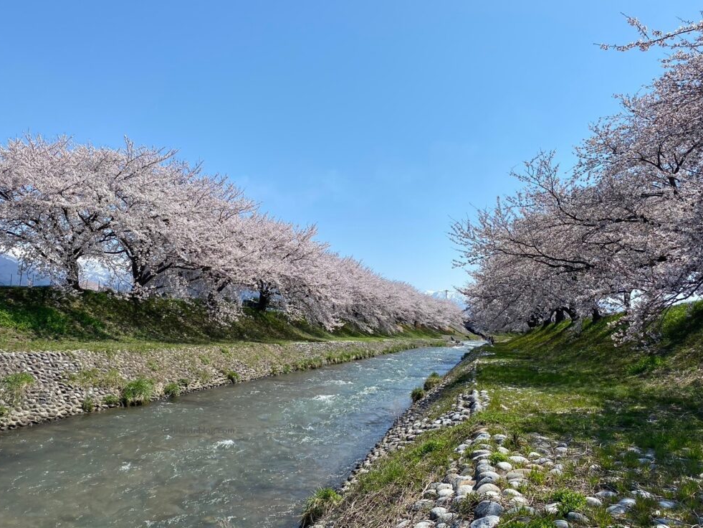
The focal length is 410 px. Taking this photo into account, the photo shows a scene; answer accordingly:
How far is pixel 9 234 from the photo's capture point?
74.3ft

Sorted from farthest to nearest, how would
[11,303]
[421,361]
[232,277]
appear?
[421,361] > [232,277] > [11,303]

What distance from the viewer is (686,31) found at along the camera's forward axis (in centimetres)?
808

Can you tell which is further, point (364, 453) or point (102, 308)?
point (102, 308)

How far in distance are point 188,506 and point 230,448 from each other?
377cm

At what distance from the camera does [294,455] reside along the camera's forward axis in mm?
12396

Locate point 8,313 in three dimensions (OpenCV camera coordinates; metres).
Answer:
(-17.55, 2.52, 20.67)

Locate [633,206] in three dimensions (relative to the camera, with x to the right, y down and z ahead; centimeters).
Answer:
(1055, -213, 1533)

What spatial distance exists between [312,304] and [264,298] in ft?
18.1

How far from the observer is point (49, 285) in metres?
25.0

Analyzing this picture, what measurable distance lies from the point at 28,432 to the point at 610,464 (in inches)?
645

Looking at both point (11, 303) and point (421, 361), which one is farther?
point (421, 361)

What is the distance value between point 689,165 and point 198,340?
93.3 ft

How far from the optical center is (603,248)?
16.0m

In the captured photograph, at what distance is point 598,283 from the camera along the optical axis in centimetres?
1557

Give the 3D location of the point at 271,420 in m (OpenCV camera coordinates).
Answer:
(-3.21, 6.23, 16.22)

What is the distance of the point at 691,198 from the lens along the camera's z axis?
1013 cm

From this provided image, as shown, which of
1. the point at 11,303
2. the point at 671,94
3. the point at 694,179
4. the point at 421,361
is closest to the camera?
the point at 671,94

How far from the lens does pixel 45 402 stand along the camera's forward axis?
1490 cm

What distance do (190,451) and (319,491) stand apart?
213 inches

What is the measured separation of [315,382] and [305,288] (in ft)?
62.5

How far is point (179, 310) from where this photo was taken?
32.5 metres

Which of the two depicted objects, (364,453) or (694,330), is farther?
(694,330)
